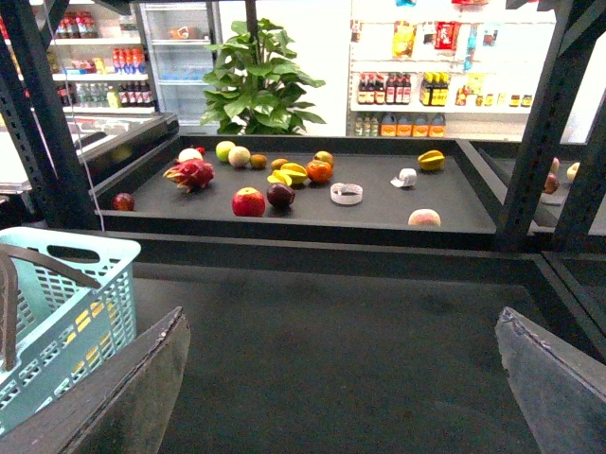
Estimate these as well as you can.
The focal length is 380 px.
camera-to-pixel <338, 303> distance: 757 mm.
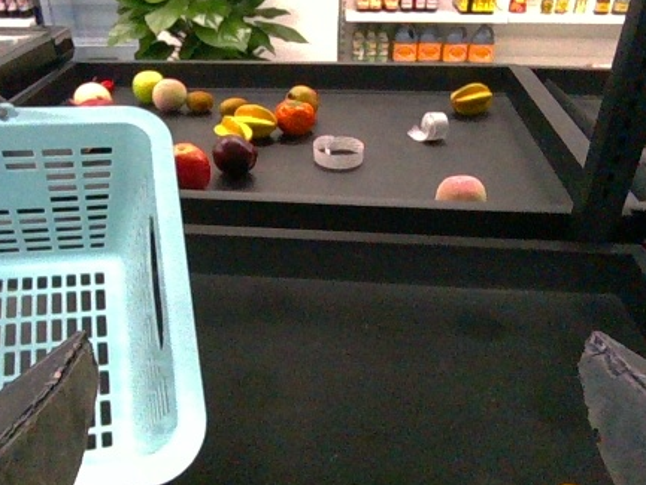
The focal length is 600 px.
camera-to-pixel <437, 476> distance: 595 mm.
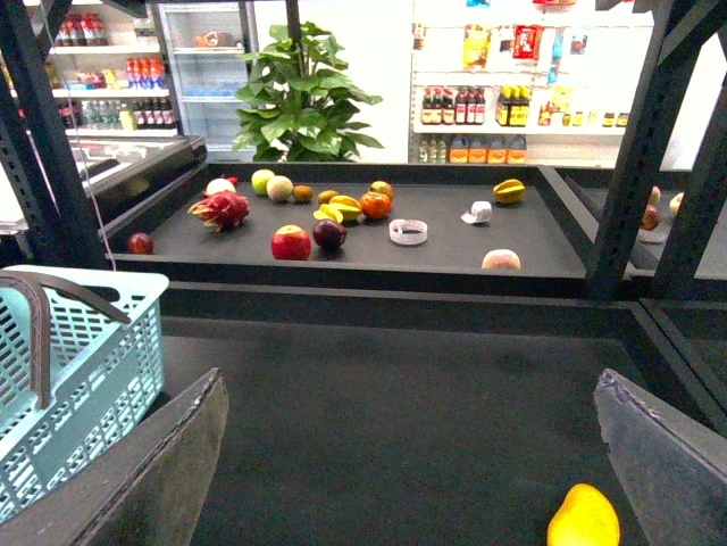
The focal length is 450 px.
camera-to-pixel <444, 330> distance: 834 mm.
